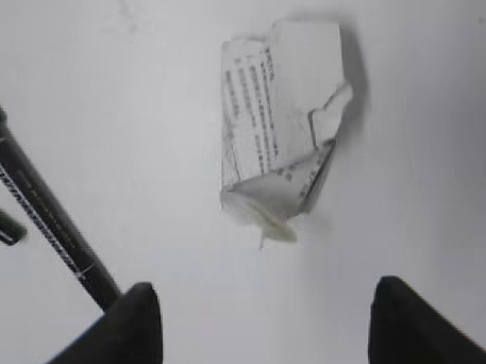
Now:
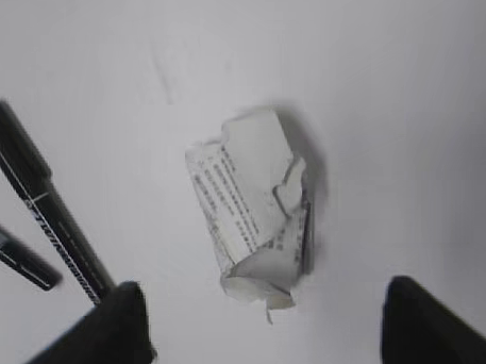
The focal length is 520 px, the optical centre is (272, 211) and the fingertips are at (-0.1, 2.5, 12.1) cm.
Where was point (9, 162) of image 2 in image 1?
out of view
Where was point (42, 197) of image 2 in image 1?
out of view
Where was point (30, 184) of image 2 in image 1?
out of view
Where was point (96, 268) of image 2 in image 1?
[61, 220]
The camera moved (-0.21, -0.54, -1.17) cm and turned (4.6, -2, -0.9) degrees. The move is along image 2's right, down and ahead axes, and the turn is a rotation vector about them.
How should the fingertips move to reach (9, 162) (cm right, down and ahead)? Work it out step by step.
Match in image 1: out of view, so can't triangulate
Depth ≈ 22.0 cm
Right of the camera = (x − centre x) × depth / focal length = (9 − 272) × 22.0 / 520 = -11.1 cm
Down from the camera = (y − centre y) × depth / focal length = (162 − 211) × 22.0 / 520 = -2.1 cm
From the fingertips = (right, down, depth) − fingertips = (-11.1, -2.1, 22.0) − (-0.1, 2.5, 12.1) = (-11.0, -4.6, 9.9) cm
Would the fingertips close on that exact spot? no
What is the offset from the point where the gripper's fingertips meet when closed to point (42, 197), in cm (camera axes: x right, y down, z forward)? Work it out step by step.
Match in image 1: out of view, so can't triangulate
Depth ≈ 22.4 cm
Right of the camera = (x − centre x) × depth / focal length = (42 − 272) × 22.4 / 520 = -9.9 cm
Down from the camera = (y − centre y) × depth / focal length = (197 − 211) × 22.4 / 520 = -0.6 cm
From the fingertips = (right, down, depth) − fingertips = (-9.9, -0.6, 22.4) − (-0.1, 2.5, 12.1) = (-9.8, -3.1, 10.3) cm
Would the fingertips close on that exact spot? no
